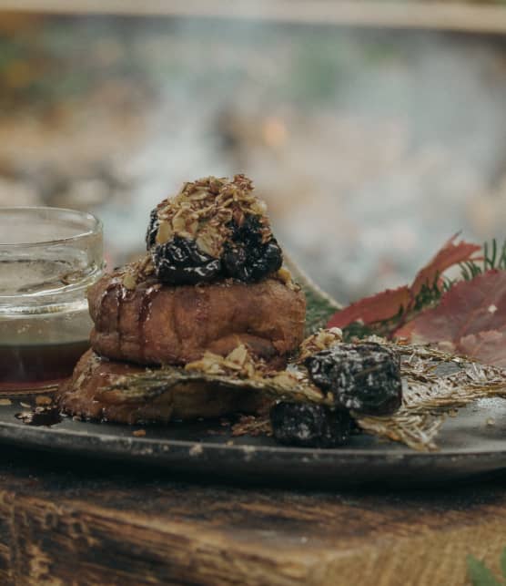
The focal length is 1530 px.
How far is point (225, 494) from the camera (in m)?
0.475
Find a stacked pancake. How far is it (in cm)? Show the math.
Pixel: (190, 306)
Edge pixels: (99, 417), (265, 206)
Size in pixels = √((265 − 99)² + (417 − 206)²) = 268 px
True size ≈ 8.9 cm
Depth = focal length × true size / size in pixels = 1530 × 8.9 / 268 = 50.8 cm
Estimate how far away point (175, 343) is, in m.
0.498
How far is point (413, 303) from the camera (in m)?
0.651
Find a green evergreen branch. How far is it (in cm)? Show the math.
Pixel: (432, 293)
Edge pixels: (347, 341), (505, 250)
Size in pixels = √((505 − 347)² + (341 − 250)²) = 182 px
True size ≈ 7.7 cm
Depth = focal length × true size / size in pixels = 1530 × 7.7 / 182 = 64.7 cm
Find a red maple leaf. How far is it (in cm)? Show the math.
Pixel: (406, 293)
Edge pixels: (328, 325), (475, 245)
Size in pixels = √((475 − 328)² + (325 − 245)²) = 167 px
True size ≈ 6.9 cm
Depth = focal length × true size / size in pixels = 1530 × 6.9 / 167 = 63.2 cm
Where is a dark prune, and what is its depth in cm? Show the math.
Pixel: (359, 376)
Edge pixels: (306, 359), (401, 392)
Size in pixels = √((401 − 306)² + (392 − 359)²) = 101 px
True size ≈ 3.1 cm
Depth = focal length × true size / size in pixels = 1530 × 3.1 / 101 = 47.0 cm
